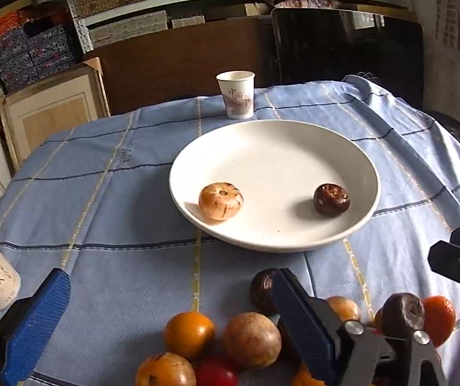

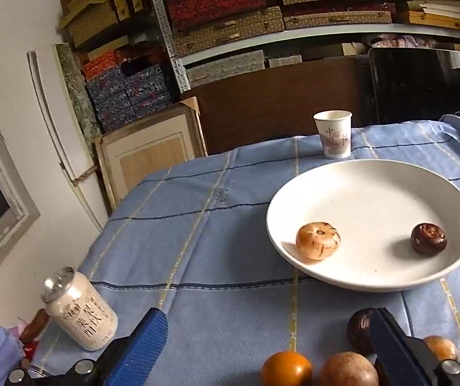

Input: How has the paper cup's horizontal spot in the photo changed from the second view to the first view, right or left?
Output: left
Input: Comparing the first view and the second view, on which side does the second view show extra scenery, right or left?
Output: left
